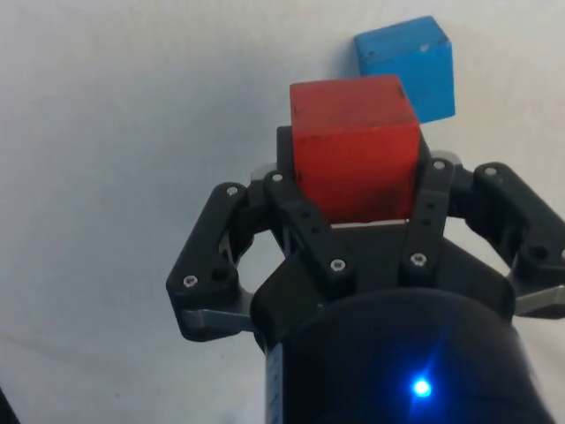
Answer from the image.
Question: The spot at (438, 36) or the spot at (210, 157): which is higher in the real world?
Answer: It's the spot at (438, 36).

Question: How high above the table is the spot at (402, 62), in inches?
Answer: Its height is 1.9 inches.

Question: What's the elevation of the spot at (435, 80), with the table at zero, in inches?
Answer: Its height is 1.9 inches.

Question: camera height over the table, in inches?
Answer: The camera is at 13.9 inches.

